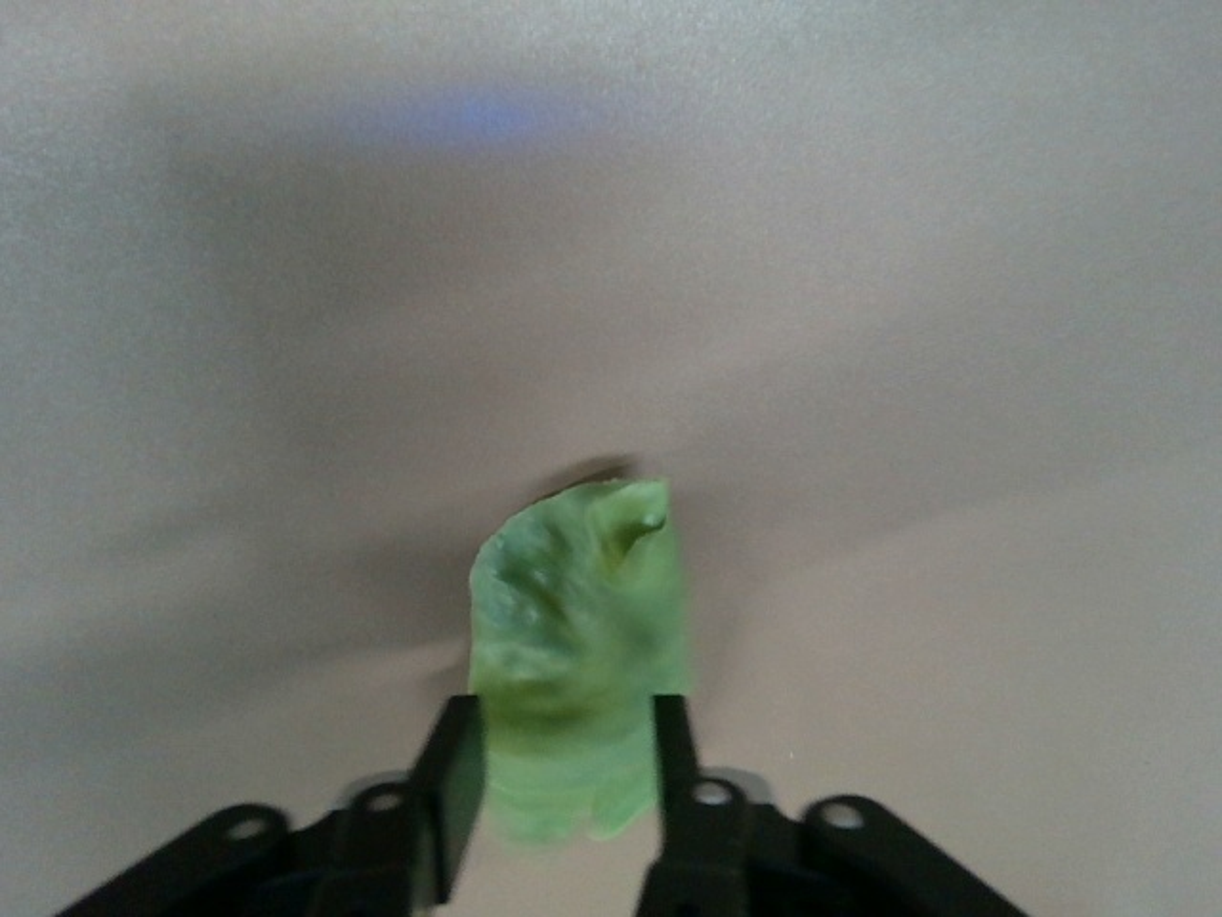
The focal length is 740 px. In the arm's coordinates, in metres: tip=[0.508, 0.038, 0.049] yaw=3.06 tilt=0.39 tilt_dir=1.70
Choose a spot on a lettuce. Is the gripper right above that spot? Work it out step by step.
Lettuce: at (581, 648)
Where the gripper would land: (566, 730)
Error right in the image: about 0.005 m
Error up in the image: about 0.016 m
Image right, in the arm's axes = (cos(yaw), sin(yaw)) = (cos(3.06), sin(3.06)) = (-0.997, 0.082)
Image up, in the arm's axes = (-sin(yaw), cos(yaw)) = (-0.082, -0.997)
Move = error right * image right + error up * image up = 0.005 * (-0.997, 0.082) + 0.016 * (-0.082, -0.997) = (-0.006, -0.016) m
New position = tip + move = (0.508, 0.038) + (-0.006, -0.016) = (0.502, 0.022) m
Distance to move = sqrt((-0.006)^2 + (-0.016)^2) = 0.017 m
Lined up (within 0.02 m)? 0.017 < 0.02, so yes
